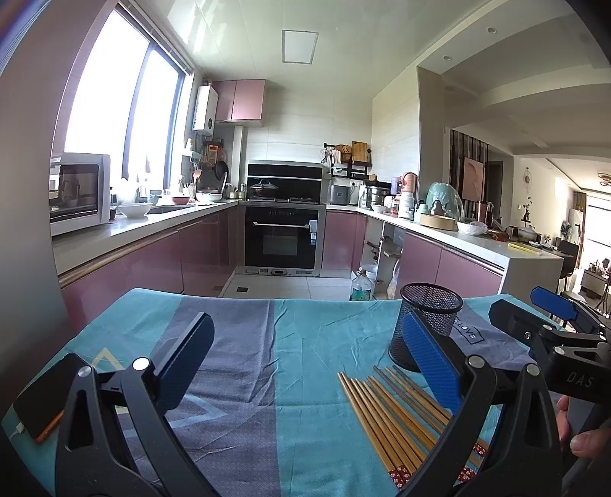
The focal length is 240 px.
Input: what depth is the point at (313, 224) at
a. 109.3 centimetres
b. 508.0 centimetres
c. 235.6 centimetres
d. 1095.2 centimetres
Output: c
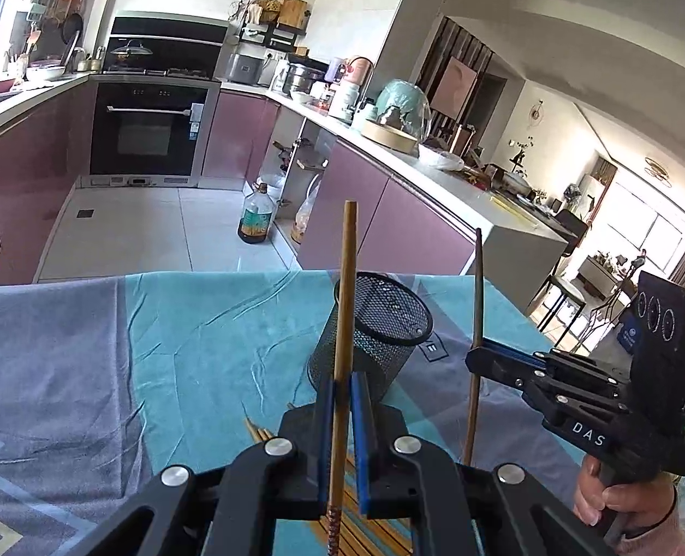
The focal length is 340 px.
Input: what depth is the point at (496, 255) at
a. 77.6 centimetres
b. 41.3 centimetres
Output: a
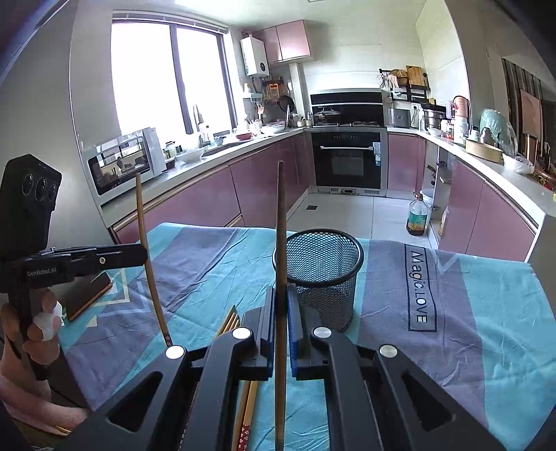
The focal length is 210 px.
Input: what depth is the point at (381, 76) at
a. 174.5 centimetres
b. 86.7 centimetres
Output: a
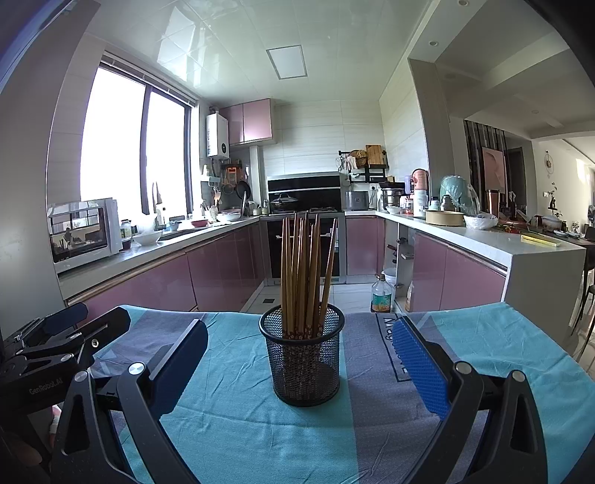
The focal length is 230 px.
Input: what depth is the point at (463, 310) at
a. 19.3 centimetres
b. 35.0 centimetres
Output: b
